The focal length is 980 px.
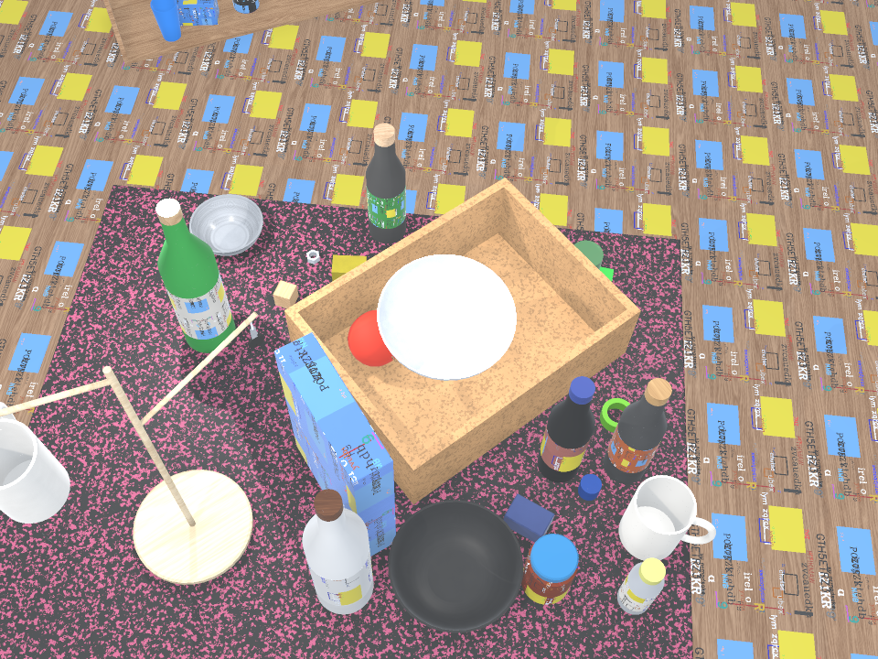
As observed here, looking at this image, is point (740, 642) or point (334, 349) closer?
point (334, 349)

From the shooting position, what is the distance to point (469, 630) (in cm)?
120.9

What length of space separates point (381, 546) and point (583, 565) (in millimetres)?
270

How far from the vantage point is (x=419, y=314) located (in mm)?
1428

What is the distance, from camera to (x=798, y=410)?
7.300 ft

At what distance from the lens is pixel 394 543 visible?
1.264 metres

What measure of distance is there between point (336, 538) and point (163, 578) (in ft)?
1.085

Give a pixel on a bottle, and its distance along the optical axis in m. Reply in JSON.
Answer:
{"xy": [338, 555], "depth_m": 1.096}

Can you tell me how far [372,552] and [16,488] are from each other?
538 millimetres

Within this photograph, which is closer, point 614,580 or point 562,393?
point 614,580

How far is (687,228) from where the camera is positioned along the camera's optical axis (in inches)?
97.79

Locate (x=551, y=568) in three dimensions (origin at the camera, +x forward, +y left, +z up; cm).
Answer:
(119.7, -13.8, -29.2)

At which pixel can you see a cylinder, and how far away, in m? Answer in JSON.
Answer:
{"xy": [589, 487], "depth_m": 1.341}

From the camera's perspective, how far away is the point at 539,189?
2.538m

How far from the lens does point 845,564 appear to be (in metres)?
2.043

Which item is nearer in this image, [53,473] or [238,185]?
[53,473]

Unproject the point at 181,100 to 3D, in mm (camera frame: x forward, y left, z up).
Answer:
(2666, 701, 624)

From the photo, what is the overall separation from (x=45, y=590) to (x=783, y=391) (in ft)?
5.379

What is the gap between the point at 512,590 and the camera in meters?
1.250
